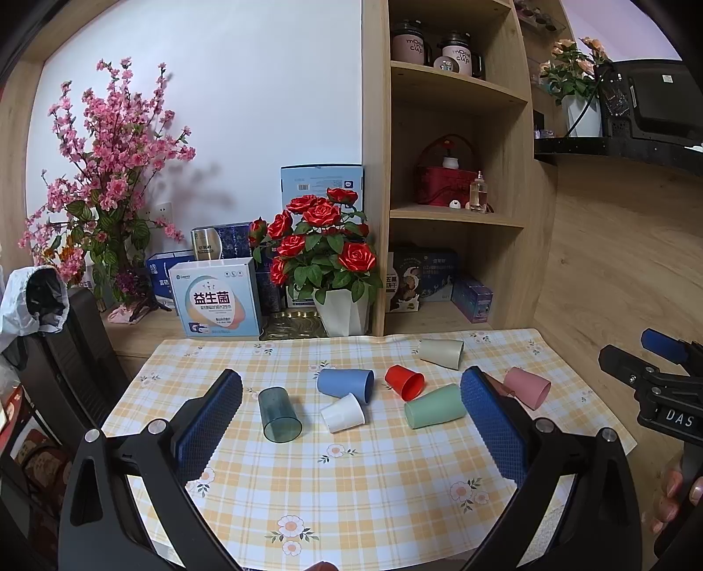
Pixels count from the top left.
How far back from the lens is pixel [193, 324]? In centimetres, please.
77.4
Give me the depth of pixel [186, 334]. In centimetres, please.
78.7
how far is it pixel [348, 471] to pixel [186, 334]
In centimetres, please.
70.1
